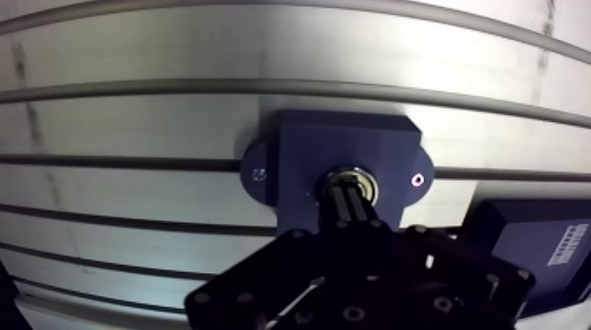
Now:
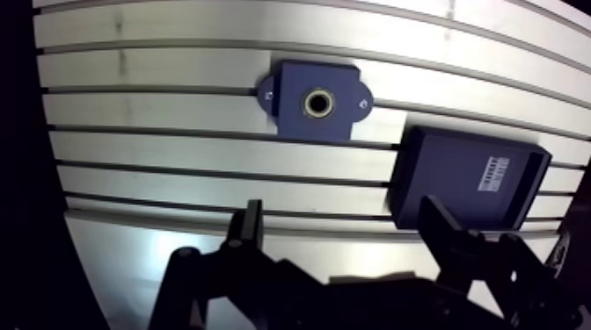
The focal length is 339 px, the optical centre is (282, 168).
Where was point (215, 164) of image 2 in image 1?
[186, 264]
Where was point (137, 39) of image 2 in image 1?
[50, 85]
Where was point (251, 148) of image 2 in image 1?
[237, 246]
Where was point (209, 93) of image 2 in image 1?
[163, 167]
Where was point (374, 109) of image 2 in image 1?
[434, 183]
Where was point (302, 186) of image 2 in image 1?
hidden
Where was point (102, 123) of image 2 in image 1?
[29, 204]
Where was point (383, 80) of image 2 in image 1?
[444, 135]
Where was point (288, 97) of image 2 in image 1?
[293, 183]
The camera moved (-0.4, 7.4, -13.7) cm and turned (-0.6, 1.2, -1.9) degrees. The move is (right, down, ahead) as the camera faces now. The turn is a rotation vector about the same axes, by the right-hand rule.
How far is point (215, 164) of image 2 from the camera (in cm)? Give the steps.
Match in image 1: (186, 264)
Lens distortion: too large to triangulate
Depth ≈ 38.1 cm
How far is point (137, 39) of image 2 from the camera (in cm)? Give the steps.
Match in image 1: (50, 85)
Lens distortion: too large to triangulate
Depth ≈ 31.5 cm
